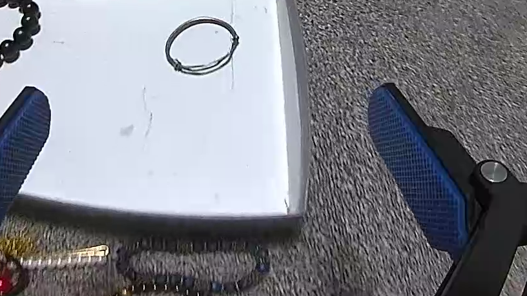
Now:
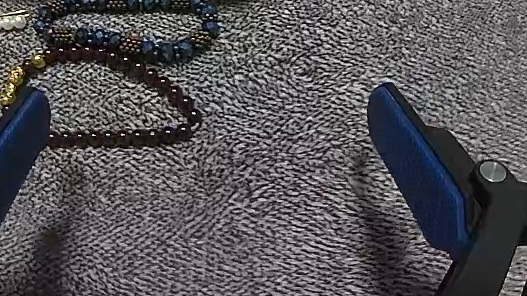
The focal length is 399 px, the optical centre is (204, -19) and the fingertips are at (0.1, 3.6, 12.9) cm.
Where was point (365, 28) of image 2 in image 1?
[382, 261]
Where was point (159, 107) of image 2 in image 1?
out of view
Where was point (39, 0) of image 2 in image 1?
[113, 235]
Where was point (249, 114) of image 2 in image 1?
out of view
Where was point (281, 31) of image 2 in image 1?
[318, 267]
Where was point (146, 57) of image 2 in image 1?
[213, 291]
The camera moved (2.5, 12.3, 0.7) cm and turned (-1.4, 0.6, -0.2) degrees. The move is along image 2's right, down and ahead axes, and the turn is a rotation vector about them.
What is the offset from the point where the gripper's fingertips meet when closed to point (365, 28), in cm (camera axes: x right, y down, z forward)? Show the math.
In image 1: (382, 261)
Lens distortion: too large to triangulate
Depth by eye ≈ 15.5 cm
Right of the camera ≈ 6.7 cm
Down from the camera ≈ 1.9 cm
From the fingertips = (right, down, depth) − fingertips = (6.7, 1.9, 15.5) − (0.1, 3.6, 12.9) = (6.6, -1.7, 2.6) cm
Between the fingers? no
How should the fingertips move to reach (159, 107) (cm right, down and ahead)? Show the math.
In image 1: out of view, so can't triangulate
Depth by eye ≈ 14.3 cm
Right of the camera ≈ -1.7 cm
Down from the camera ≈ 4.7 cm
From the fingertips = (right, down, depth) − fingertips = (-1.7, 4.7, 14.3) − (0.1, 3.6, 12.9) = (-1.8, 1.1, 1.4) cm
Between the fingers? maybe
